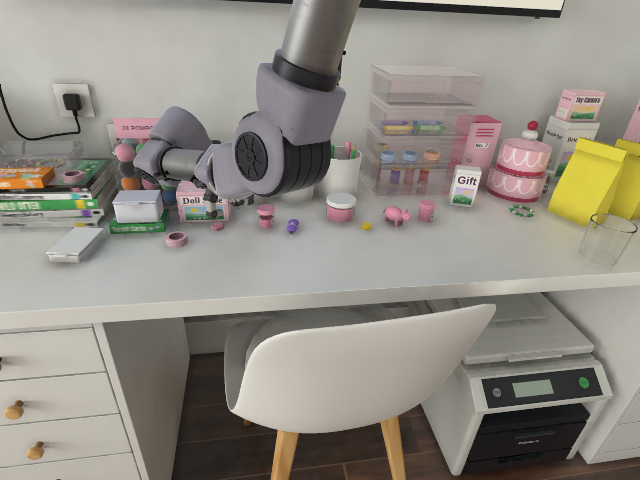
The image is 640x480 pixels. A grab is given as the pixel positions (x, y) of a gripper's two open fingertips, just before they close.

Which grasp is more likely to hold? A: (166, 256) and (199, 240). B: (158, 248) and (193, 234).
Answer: B

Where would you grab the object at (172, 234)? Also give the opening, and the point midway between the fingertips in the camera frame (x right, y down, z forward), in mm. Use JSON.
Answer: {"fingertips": [[160, 243], [193, 239]], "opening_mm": 65, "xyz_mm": [-294, 3, 830]}

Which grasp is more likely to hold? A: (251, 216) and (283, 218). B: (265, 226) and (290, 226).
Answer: A

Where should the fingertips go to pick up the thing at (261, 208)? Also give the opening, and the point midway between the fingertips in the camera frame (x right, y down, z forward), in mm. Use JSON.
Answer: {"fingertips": [[254, 220], [278, 220]], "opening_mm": 54, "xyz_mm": [-120, -45, 903]}

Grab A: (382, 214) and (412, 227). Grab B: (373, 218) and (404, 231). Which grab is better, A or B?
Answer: A

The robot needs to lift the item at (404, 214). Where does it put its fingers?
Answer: [[383, 214], [411, 226]]

